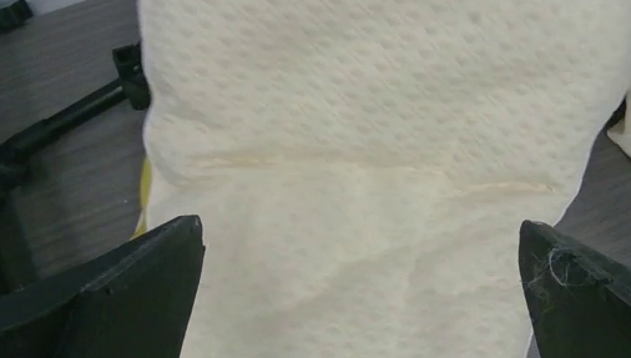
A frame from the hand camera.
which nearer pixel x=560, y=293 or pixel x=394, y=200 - pixel x=560, y=293
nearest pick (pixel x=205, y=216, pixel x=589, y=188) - pixel x=205, y=216
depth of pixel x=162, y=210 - 0.399m
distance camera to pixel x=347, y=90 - 0.378m
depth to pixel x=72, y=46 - 0.555m
